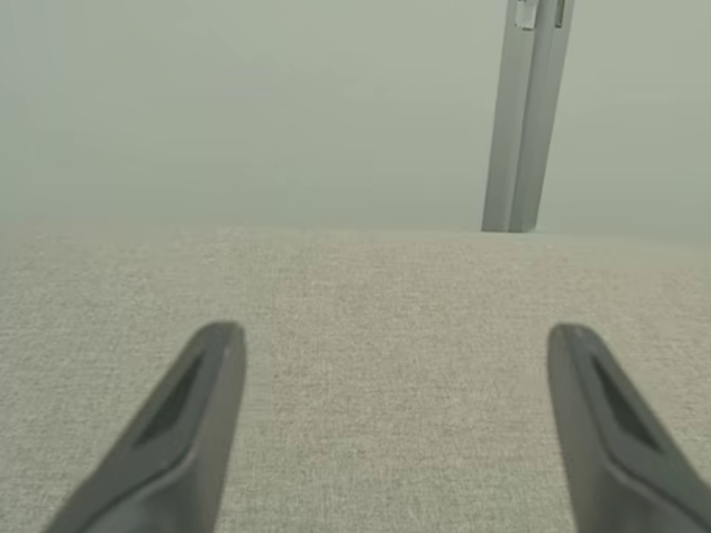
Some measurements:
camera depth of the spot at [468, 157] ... 84.1 centimeters
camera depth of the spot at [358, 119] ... 82.0 centimeters
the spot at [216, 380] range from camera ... 9.1 centimeters
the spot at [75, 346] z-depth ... 37.0 centimeters
